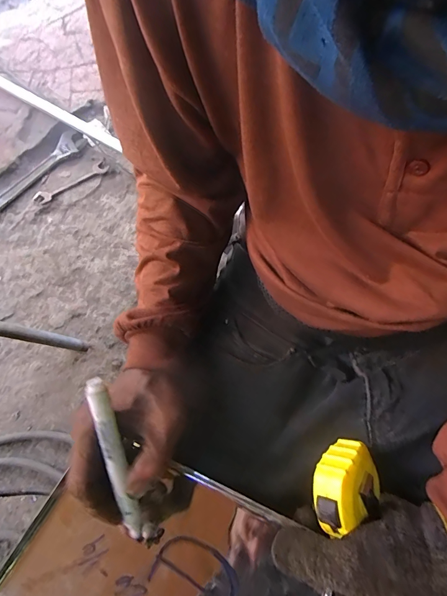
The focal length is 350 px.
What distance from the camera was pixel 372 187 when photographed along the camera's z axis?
9.34 inches

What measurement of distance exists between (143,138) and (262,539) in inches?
13.87

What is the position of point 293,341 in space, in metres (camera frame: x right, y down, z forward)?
(0.071, 0.044, 0.354)

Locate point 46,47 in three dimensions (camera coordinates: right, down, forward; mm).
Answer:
(-484, -687, 951)

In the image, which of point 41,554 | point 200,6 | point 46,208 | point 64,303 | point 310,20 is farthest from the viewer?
point 46,208

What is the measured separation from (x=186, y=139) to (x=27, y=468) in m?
0.557

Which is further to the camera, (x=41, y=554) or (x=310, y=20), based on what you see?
(x=41, y=554)

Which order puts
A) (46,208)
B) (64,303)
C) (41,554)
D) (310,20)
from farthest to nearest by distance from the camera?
(46,208) > (64,303) > (41,554) > (310,20)

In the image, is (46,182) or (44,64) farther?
(44,64)

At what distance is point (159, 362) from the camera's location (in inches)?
12.22

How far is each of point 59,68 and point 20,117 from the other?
19.7cm

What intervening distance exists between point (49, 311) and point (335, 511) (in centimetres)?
60.2

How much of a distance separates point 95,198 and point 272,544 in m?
0.727

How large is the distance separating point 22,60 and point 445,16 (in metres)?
1.151

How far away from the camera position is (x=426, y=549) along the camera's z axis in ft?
0.756

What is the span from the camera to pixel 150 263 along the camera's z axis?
343 mm

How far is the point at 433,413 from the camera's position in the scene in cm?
29.5

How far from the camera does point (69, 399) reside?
596 mm

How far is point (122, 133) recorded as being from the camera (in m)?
0.312

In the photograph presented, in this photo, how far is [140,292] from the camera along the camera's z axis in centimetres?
34.0

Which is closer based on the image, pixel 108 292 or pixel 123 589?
pixel 123 589

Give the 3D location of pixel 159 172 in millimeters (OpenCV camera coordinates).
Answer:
(-58, -114, 315)

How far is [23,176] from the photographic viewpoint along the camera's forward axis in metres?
0.788
